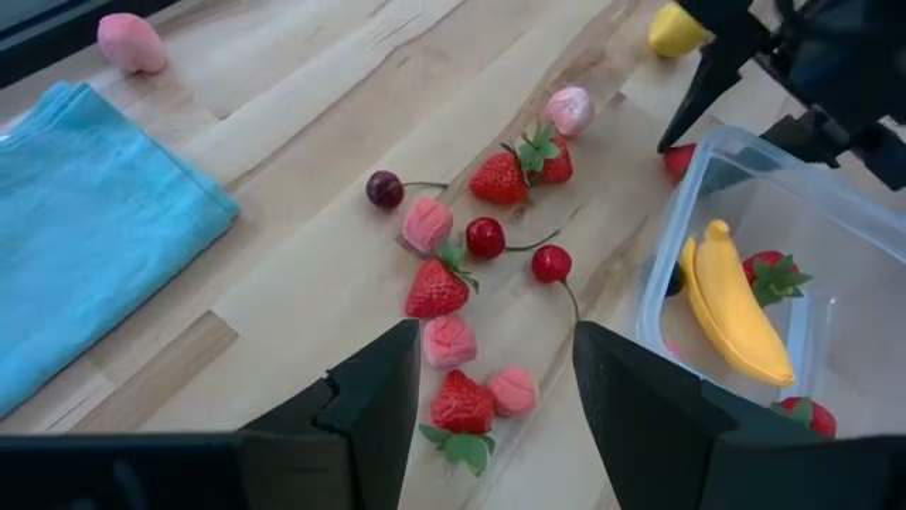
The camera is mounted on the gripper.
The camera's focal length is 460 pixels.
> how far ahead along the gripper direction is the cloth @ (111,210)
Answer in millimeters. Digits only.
139
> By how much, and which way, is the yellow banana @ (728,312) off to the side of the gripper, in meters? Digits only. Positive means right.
+0.146
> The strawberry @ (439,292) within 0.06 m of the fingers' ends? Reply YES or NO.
NO.
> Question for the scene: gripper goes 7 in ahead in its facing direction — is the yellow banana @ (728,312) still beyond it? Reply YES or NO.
NO.
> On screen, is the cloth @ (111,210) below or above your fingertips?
Above.
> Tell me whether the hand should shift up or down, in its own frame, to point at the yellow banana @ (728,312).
down
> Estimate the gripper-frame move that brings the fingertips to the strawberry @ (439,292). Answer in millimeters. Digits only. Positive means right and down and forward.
-20, +44, +129
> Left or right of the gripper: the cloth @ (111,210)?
left
